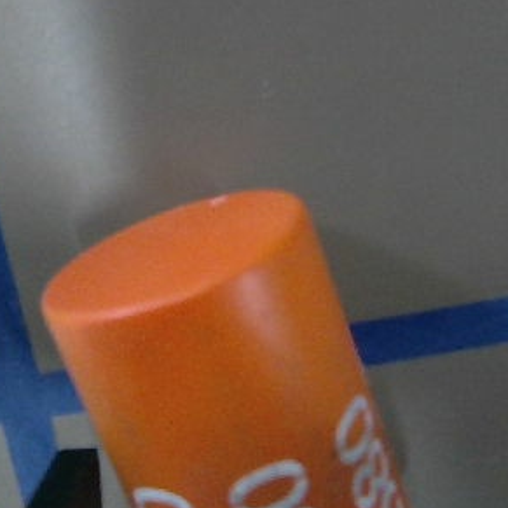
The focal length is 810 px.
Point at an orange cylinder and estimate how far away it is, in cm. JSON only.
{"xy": [201, 332], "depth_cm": 11.4}
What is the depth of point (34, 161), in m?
0.153
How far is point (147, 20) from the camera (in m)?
0.148
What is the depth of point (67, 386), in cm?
16.4
